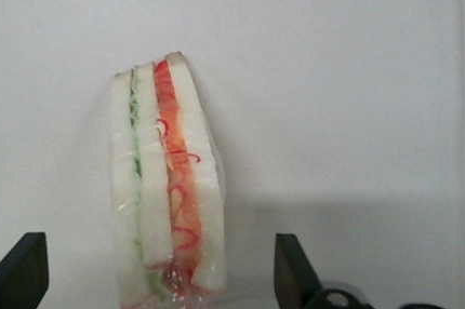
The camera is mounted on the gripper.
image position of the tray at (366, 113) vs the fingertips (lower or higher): higher
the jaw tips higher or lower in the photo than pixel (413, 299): higher
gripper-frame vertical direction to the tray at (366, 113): up
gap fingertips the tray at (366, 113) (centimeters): 16.5
